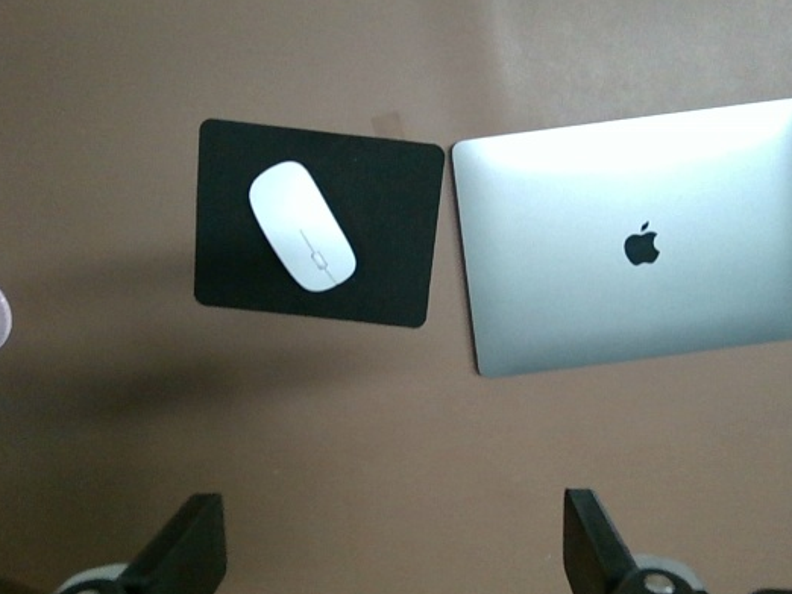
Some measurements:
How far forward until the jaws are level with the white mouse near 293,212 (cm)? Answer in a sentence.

Moving straight along its axis, the tool tip reaches the level of the white mouse near 293,212 after 32.5 centimetres.

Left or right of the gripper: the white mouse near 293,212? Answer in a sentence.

To reach the white mouse near 293,212, the hand has to go left.

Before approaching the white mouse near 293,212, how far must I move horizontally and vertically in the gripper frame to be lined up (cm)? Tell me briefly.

It's 10.5 centimetres to the left and 9.2 centimetres up.

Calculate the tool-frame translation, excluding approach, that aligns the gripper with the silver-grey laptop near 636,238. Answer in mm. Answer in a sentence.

Move the gripper 183 millimetres to the right and 71 millimetres up.

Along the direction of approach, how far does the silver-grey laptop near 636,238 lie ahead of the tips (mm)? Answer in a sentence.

The approach depth from the fingertips to the silver-grey laptop near 636,238 is about 348 millimetres.

